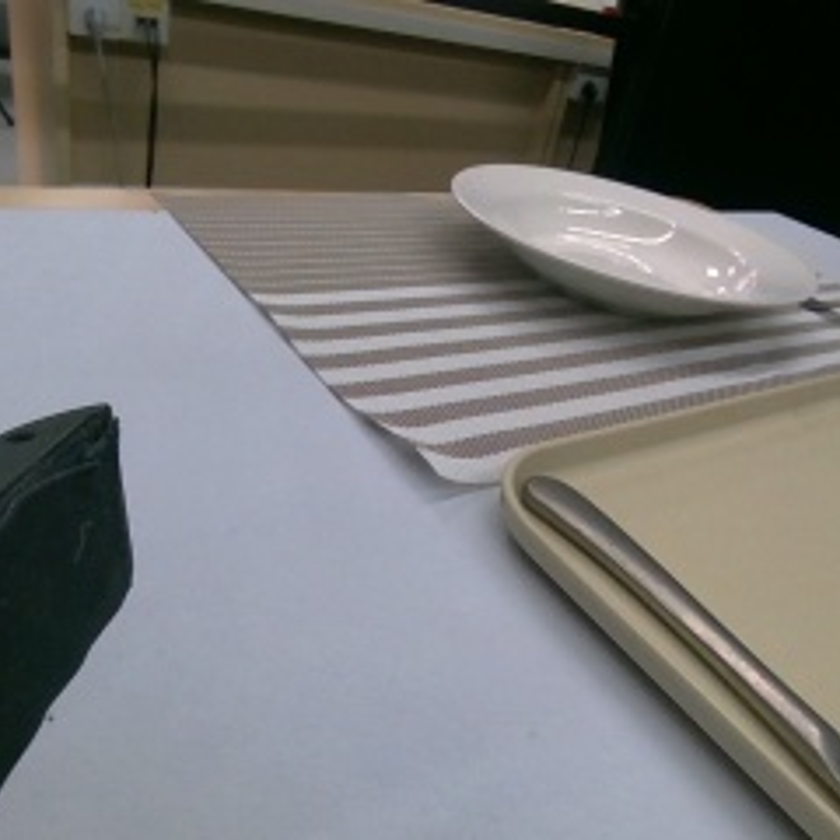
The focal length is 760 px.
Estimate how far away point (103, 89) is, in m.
1.400
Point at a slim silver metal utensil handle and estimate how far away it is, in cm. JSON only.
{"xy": [551, 498], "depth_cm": 23.7}
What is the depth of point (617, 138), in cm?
166.2
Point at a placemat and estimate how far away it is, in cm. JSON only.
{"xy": [460, 351], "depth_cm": 33.4}
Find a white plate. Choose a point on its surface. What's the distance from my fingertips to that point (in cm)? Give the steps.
Where the fingertips would meet: at (484, 470), depth ≈ 11.4 cm
White plate: at (638, 250), depth ≈ 49.5 cm
Forward = object depth - fingertip depth = 49.5 - 11.4 = 38.1 cm
Right of the fingertips ≈ 13.3 cm
Down from the fingertips ≈ -11.8 cm
Distance = √(forward² + right² + down²) = √(38.1² + 13.3² + (-11.8)²) = 42.0 cm
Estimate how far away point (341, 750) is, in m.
0.159
